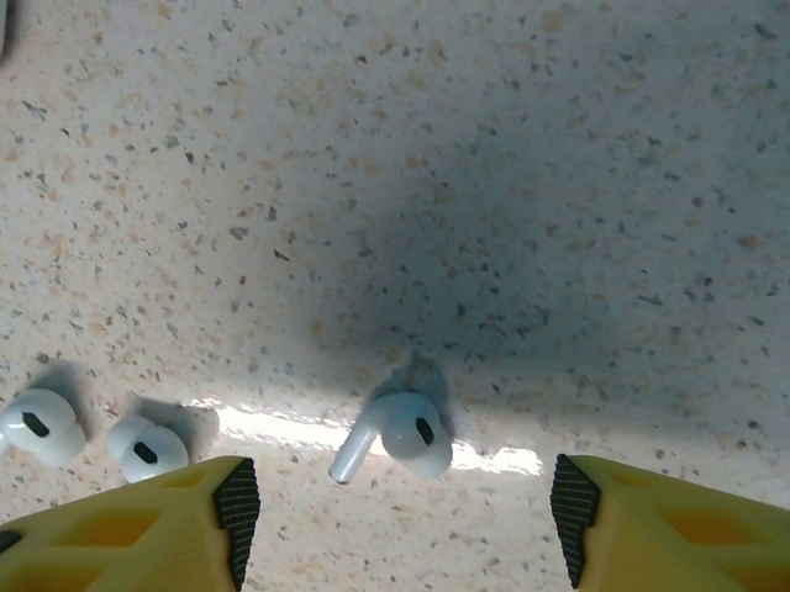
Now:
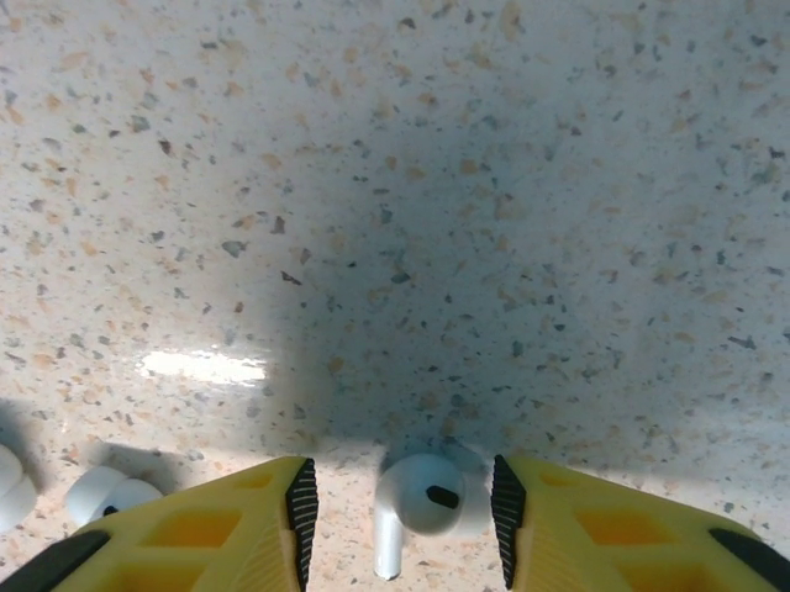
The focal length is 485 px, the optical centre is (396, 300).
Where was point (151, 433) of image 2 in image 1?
[174, 388]
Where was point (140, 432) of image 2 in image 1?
[165, 387]
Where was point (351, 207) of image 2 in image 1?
[325, 198]
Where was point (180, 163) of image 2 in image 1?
[200, 169]
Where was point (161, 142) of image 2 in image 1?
[186, 154]
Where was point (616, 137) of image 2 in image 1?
[525, 134]
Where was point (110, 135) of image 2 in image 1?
[151, 150]
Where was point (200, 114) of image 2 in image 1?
[215, 132]
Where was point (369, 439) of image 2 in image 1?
[346, 391]
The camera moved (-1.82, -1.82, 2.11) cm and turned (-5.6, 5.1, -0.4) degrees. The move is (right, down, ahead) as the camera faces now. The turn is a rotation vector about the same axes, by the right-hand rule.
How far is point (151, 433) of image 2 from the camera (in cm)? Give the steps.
Same point in image 1: (174, 388)
Lens distortion: small
Corrected for the turn = (174, 388) rotated by (5.6, -5.1, 0.4) degrees = (122, 341)
Shift in y = 341 - 433 = -92 px
Pixels from centre = 341 - 300 = 41 px
Depth = (focal length * move down - pixels from centre * move ahead) / shift = (485 * (-1.82) - 41 * 2.11) / (-92) = (-882.7 - 86.51) / (-92) = -969.21 / (-92) = 10.5 cm
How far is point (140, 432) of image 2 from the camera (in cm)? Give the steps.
Same point in image 1: (165, 387)
Lens distortion: small
Corrected for the turn = (165, 387) rotated by (5.6, -5.1, 0.4) degrees = (112, 340)
Shift in y = 340 - 432 = -92 px
Pixels from centre = 340 - 300 = 40 px
Depth = (focal length * move down - pixels from centre * move ahead) / shift = (485 * (-1.82) - 40 * 2.11) / (-92) = (-882.7 - 84.4) / (-92) = -967.1 / (-92) = 10.5 cm
